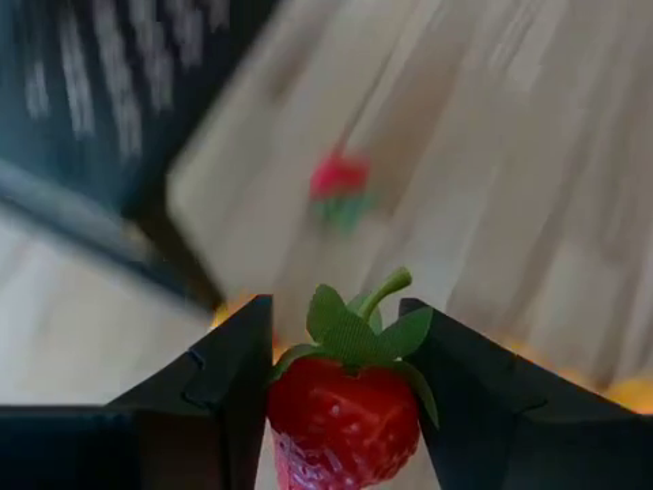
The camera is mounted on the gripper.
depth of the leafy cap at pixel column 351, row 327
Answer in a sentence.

By my estimate, the leafy cap at pixel column 351, row 327 is 93 mm from the camera.

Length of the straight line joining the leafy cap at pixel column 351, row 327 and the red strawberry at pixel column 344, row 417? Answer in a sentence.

From the leafy cap at pixel column 351, row 327 to the red strawberry at pixel column 344, row 417 it is 18 mm.

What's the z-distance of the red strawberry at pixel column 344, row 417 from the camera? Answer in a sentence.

The distance from the camera to the red strawberry at pixel column 344, row 417 comes out to 82 mm.

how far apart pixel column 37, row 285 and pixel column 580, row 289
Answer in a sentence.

The segment joining pixel column 37, row 285 and pixel column 580, row 289 has a length of 296 mm.

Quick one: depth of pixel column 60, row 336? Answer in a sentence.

The estimated depth of pixel column 60, row 336 from the camera is 225 mm.

